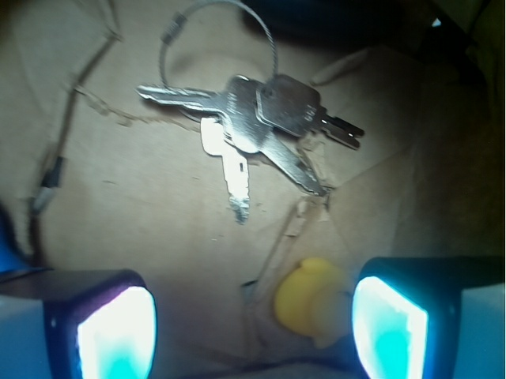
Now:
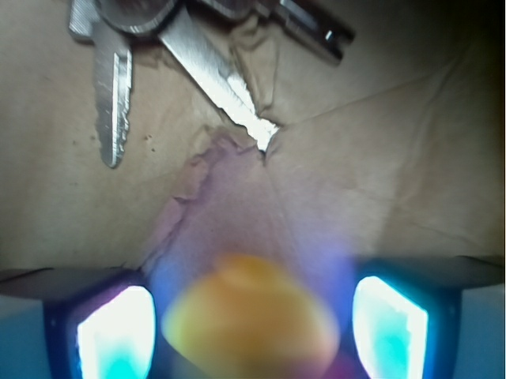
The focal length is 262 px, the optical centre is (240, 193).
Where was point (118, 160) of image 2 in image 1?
[244, 219]
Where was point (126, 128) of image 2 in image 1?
[247, 201]
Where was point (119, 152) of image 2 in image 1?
[245, 215]
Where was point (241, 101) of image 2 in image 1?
[308, 177]
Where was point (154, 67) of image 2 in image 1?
[257, 165]
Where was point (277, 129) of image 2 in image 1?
[331, 190]
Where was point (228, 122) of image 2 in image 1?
[304, 190]
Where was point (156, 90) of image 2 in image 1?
[260, 178]
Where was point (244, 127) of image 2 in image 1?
[313, 192]
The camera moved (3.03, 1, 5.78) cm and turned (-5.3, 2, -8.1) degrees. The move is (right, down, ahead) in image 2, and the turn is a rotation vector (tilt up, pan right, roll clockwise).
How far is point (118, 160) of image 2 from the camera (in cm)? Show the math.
Same point in image 1: (244, 219)
Lens distortion: small
Without the rotation = (244, 219) rotated by (5.3, -2, 8.1) degrees = (233, 194)
Parallax in x = 233 - 118 = 115 px
Pixels from centre = 233 - 240 = -7 px
Depth = (focal length * move right - pixels from centre * move ahead) / parallax = (262 * 3.03 - (-7) * 5.78) / 115 = (793.86 - (-40.46)) / 115 = 834.32 / 115 = 7.3 cm
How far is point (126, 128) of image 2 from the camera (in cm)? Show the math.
Same point in image 1: (247, 201)
Lens distortion: small
Without the rotation = (247, 201) rotated by (5.3, -2, 8.1) degrees = (238, 177)
Parallax in x = 238 - 126 = 112 px
Pixels from centre = 238 - 240 = -2 px
Depth = (focal length * move right - pixels from centre * move ahead) / parallax = (262 * 3.03 - (-2) * 5.78) / 112 = (793.86 - (-11.56)) / 112 = 805.42 / 112 = 7.2 cm
